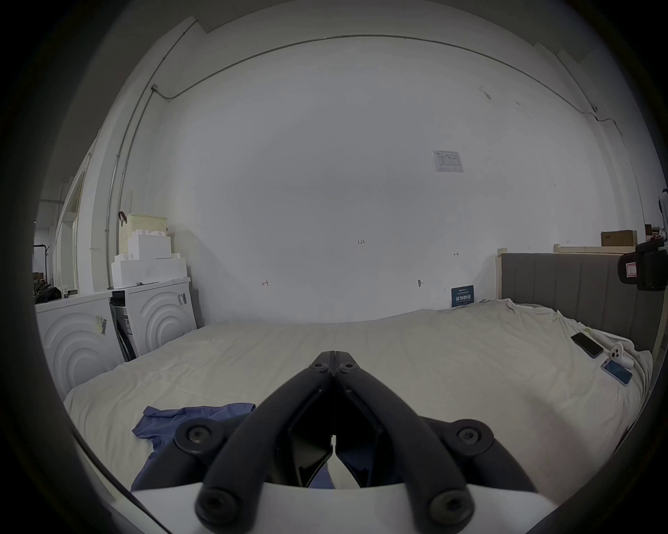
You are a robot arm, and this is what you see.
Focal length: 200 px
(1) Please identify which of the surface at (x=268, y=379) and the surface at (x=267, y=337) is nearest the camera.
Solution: The surface at (x=268, y=379) is in front.
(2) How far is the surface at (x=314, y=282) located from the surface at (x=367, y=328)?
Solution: About 441 mm.
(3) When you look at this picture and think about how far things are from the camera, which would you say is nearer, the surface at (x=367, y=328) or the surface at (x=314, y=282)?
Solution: That's the surface at (x=367, y=328).
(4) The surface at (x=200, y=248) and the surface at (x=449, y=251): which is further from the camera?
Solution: It's the surface at (x=200, y=248).
